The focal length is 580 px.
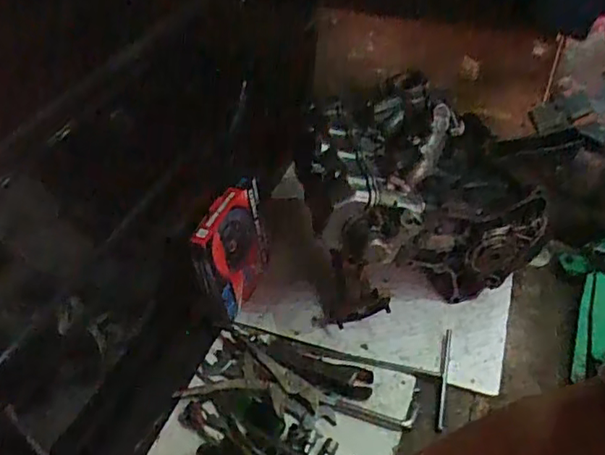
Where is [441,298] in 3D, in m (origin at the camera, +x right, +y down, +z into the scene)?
(0.258, 0.131, 1.077)

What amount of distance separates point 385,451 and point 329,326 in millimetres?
244

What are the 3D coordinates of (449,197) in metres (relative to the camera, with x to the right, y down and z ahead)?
(0.240, -0.049, 0.942)

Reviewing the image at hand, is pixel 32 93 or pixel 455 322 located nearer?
pixel 32 93

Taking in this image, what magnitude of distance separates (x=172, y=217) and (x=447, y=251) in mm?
489

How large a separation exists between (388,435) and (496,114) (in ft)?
2.237

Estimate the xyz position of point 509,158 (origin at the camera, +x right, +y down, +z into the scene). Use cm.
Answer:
(36.3, -12.1, 101.5)

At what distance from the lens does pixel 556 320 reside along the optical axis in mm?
1822

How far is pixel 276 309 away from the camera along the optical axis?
108.0 cm

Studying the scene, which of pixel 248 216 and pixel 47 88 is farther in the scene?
pixel 248 216

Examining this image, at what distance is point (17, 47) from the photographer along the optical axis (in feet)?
2.036

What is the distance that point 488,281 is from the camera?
1069 mm

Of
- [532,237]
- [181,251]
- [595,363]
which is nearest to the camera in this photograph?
[532,237]

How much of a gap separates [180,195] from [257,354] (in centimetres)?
30.4

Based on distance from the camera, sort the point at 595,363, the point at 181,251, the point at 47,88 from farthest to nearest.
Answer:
the point at 595,363 → the point at 181,251 → the point at 47,88

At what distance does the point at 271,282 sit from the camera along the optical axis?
42.50 inches

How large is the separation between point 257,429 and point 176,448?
0.124m

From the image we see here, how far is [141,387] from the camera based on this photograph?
3.053 ft

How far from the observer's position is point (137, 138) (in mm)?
812

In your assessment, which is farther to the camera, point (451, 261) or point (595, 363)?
point (595, 363)

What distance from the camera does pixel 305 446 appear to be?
0.877 meters

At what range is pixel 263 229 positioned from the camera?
1084mm

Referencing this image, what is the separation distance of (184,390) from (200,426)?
7.4 centimetres
